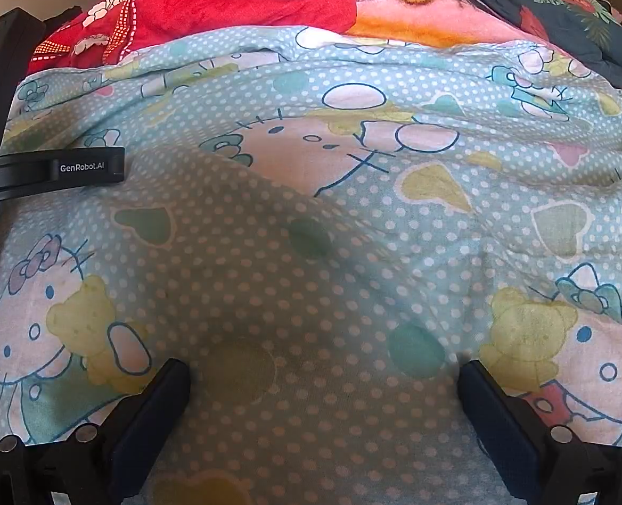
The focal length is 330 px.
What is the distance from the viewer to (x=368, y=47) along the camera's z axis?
0.721ft

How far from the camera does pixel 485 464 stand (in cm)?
6.8

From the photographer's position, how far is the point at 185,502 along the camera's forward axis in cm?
6.7

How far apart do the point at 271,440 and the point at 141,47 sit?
401 millimetres

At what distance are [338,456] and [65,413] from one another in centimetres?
9.5

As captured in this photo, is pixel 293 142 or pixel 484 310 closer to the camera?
pixel 484 310

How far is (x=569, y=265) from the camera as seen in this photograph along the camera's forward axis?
10.2 cm

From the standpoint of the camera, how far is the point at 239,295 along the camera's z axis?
0.334ft

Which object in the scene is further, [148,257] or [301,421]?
[148,257]

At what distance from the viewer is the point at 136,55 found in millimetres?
242

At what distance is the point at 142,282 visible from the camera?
0.346 feet

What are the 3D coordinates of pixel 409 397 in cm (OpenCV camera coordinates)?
(2.8, 4.1, 8.3)

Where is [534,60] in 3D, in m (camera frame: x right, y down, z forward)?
(0.215, -0.195, 0.223)

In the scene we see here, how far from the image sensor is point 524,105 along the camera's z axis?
192mm

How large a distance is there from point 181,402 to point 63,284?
2.95 inches

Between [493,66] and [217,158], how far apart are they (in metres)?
0.214

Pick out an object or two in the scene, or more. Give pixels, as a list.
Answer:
- dark floral cover [566, 5]

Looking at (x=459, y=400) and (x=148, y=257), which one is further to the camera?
(x=148, y=257)
